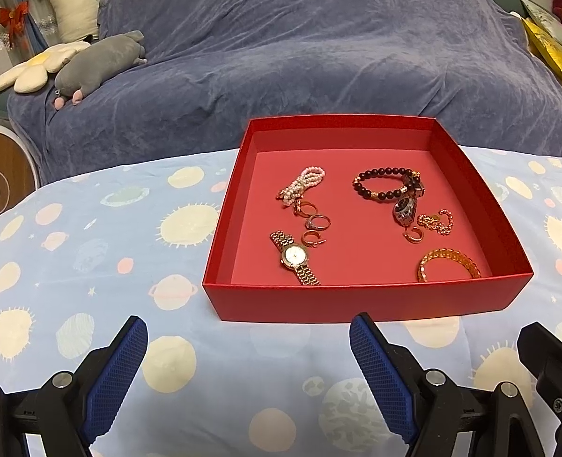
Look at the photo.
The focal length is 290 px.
farther object (the point at <380, 387> | the point at <462, 357>): the point at <462, 357>
farther from viewpoint the point at <452, 121> vs the point at <197, 53>: the point at <197, 53>
the point at <243, 85> rearward offset from the point at <100, 422>: 68.3cm
sensor-to-point at <429, 191> distance: 29.2cm
spatial distance the point at <197, 53> to the point at <462, 357>: 119.5cm
point-to-point distance the point at <100, 422>–the point at <452, 121>: 95.9cm
